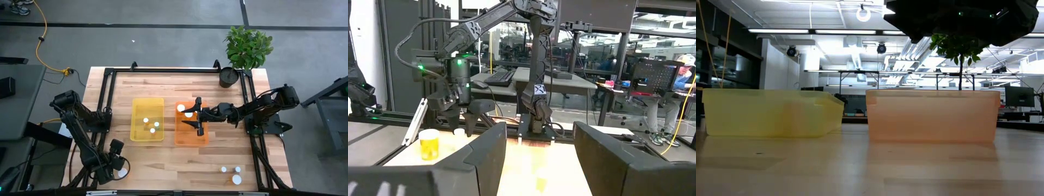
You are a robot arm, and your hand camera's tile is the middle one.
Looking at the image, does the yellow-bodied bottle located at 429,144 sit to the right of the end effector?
nope
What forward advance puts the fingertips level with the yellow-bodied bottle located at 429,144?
about 10.2 inches
